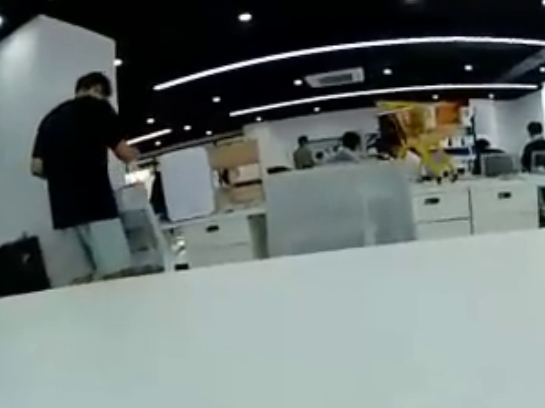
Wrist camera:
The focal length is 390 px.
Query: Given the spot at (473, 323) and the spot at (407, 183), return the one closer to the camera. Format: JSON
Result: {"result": "spot at (473, 323)"}
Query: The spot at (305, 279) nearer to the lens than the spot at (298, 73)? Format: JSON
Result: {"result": true}
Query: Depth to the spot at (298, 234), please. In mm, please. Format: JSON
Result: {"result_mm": 1196}
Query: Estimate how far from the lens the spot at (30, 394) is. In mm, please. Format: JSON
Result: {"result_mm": 297}
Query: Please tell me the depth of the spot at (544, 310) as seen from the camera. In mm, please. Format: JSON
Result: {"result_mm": 281}
